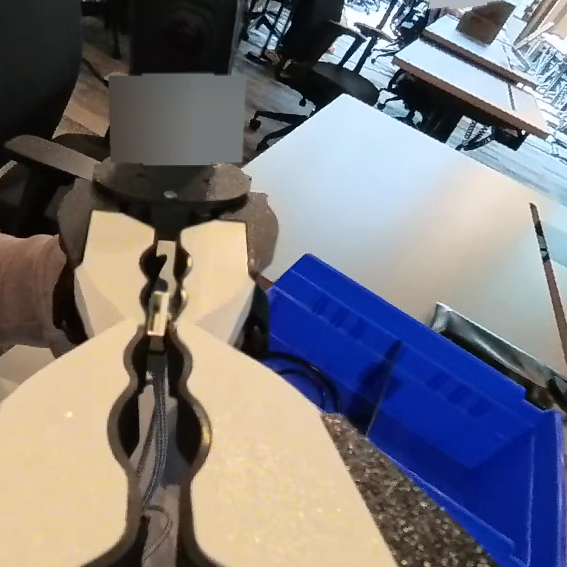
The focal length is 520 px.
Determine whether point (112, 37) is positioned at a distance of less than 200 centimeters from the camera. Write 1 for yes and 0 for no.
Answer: 0
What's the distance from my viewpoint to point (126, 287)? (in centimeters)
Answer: 17.6 centimeters.
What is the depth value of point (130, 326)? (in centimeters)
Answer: 11.6 centimeters.
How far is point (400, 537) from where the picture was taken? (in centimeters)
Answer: 7.4 centimeters.
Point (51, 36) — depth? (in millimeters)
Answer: 1079 millimeters.
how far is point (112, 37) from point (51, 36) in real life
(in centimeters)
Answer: 301.1 centimeters.
